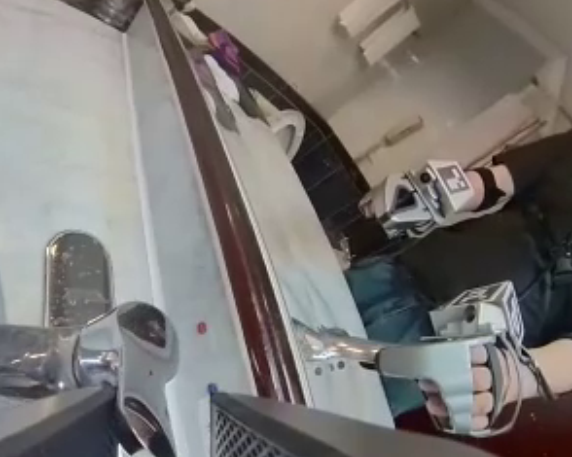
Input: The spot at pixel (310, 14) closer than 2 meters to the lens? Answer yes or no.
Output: Yes.
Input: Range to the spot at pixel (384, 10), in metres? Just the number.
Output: 1.33
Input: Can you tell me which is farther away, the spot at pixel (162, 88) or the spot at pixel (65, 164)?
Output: spot at pixel (162, 88)
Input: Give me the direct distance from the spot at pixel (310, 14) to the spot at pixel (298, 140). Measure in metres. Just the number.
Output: 0.63
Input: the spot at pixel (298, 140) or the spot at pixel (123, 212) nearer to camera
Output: spot at pixel (123, 212)
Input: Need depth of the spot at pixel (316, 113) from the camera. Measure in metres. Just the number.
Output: 1.84
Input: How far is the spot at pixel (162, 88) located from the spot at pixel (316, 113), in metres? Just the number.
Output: 1.58
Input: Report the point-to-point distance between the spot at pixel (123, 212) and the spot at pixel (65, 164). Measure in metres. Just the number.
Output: 0.09
